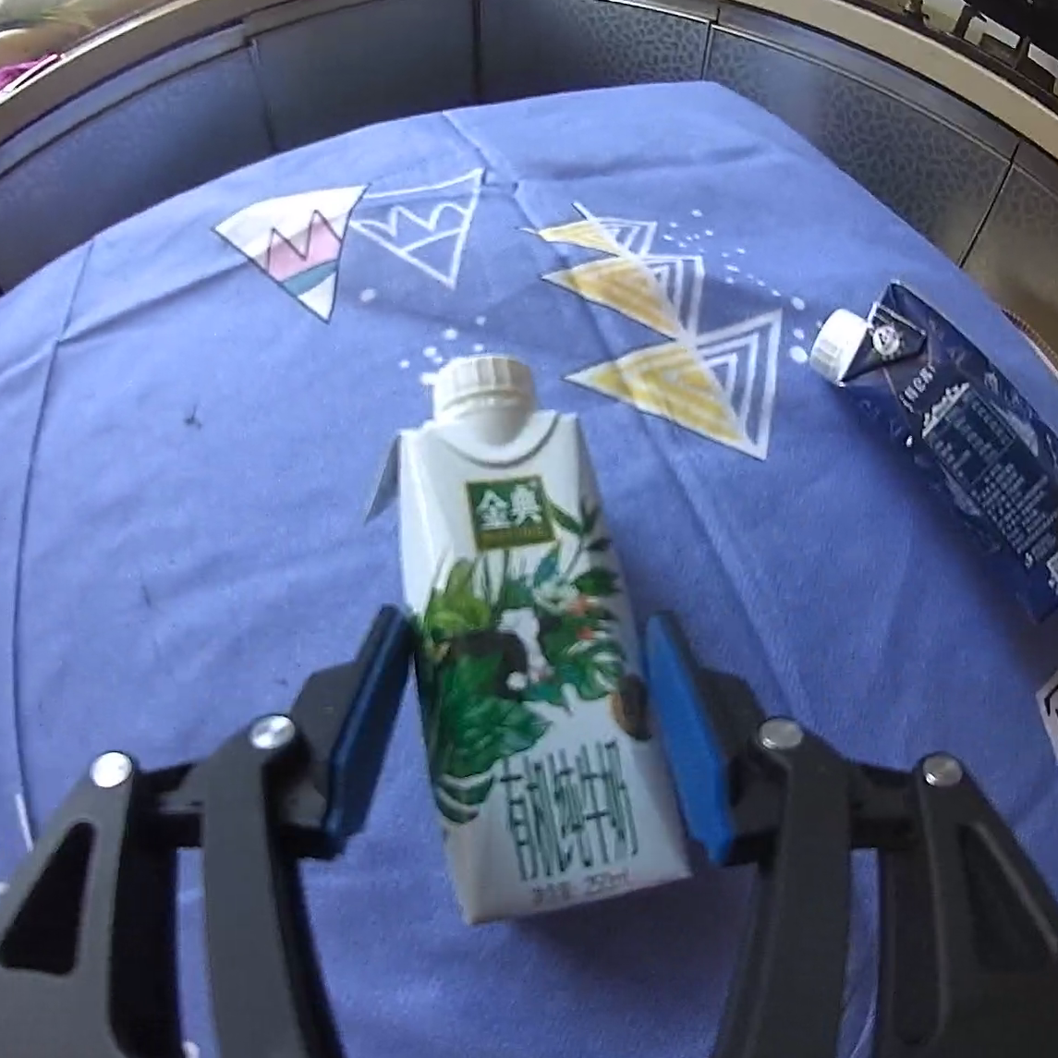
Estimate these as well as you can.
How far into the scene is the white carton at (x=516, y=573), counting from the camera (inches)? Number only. 4.7
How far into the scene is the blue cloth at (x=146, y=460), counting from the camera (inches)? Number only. 7.4
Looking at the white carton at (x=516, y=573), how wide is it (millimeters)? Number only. 46
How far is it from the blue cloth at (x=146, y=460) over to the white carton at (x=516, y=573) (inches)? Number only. 6.5
